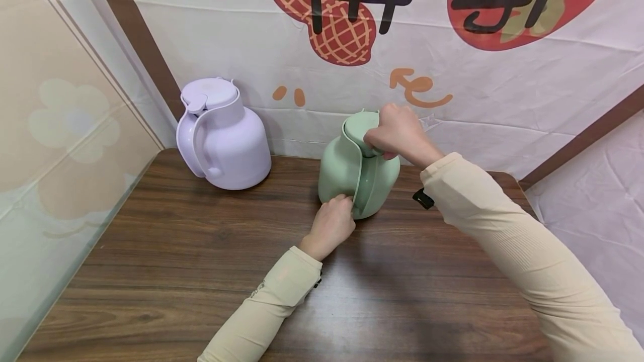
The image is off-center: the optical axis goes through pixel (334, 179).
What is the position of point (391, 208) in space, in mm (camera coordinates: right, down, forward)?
(141, 78, 596)

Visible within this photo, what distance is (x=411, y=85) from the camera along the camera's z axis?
0.496 meters

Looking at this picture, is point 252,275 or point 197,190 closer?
point 252,275

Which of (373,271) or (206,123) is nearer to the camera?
(206,123)

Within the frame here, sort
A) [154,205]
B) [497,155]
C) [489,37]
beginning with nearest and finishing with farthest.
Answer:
[489,37] < [154,205] < [497,155]

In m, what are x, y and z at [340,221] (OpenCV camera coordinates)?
(0.009, 0.067, 0.355)

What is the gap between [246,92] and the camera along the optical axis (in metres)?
0.506

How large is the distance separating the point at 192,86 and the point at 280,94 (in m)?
0.163

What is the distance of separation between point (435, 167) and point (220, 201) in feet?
1.612

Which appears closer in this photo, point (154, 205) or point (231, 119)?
point (231, 119)

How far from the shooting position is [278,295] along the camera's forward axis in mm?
295

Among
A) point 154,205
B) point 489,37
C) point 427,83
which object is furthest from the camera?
point 154,205

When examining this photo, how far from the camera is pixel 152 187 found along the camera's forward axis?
575mm

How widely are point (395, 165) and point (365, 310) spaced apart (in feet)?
0.994

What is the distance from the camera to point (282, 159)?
677mm

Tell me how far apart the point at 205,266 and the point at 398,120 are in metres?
0.456

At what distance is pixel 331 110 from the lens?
21.64 inches

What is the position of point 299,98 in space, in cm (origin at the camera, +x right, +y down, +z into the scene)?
(-7.3, -19.6, 52.1)

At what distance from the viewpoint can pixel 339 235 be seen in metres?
0.349

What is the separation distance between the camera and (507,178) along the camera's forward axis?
712 millimetres

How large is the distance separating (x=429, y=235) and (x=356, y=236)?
171 millimetres

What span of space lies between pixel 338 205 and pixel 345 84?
0.287 m

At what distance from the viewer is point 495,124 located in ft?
1.930
